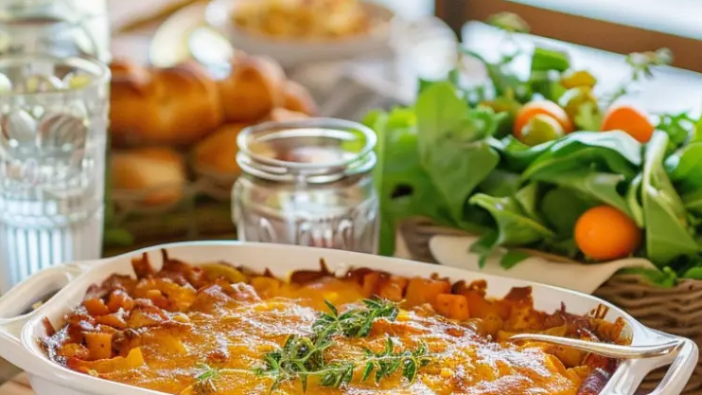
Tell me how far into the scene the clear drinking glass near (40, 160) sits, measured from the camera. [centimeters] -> 119.6 cm
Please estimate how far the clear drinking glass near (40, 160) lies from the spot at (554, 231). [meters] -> 0.319 m
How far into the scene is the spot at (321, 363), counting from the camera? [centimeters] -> 102.1 cm
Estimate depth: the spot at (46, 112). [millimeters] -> 1183 mm
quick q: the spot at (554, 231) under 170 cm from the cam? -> yes
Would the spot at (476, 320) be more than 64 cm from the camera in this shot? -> yes
